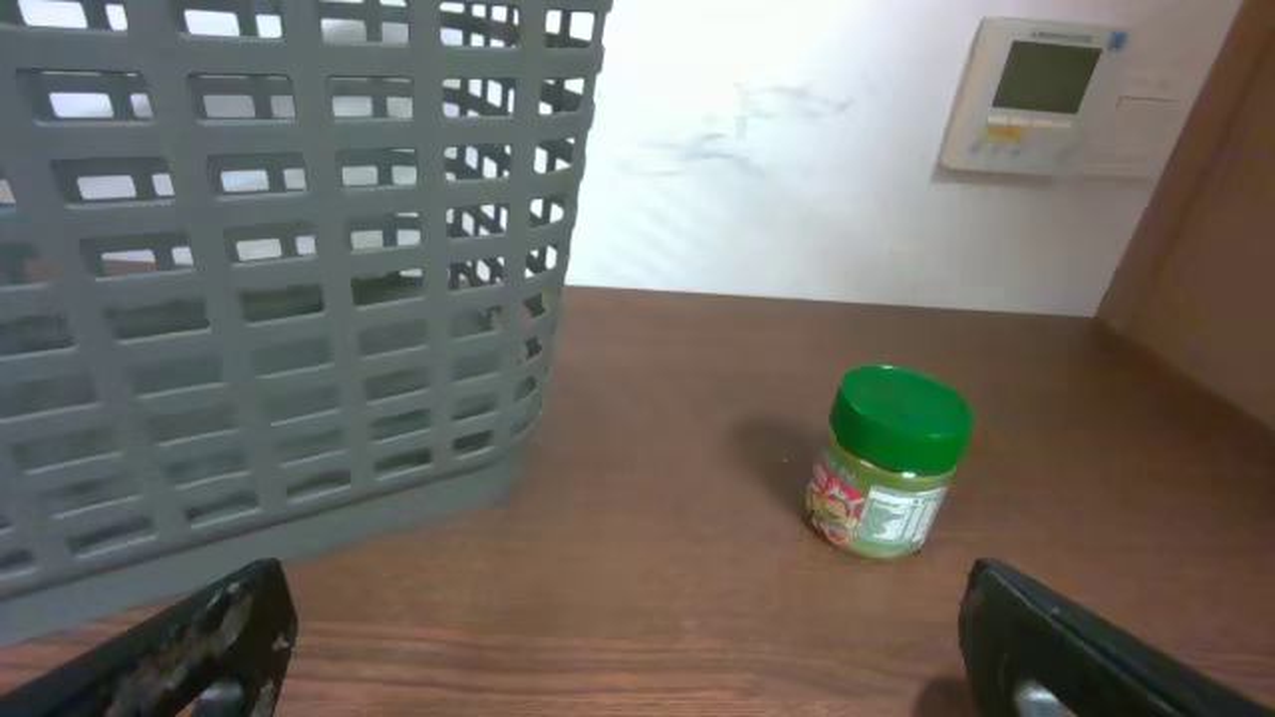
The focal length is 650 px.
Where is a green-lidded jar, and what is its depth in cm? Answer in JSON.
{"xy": [901, 419], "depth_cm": 31.1}
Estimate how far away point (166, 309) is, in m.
0.216
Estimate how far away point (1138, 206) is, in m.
0.619
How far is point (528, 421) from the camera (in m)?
0.337
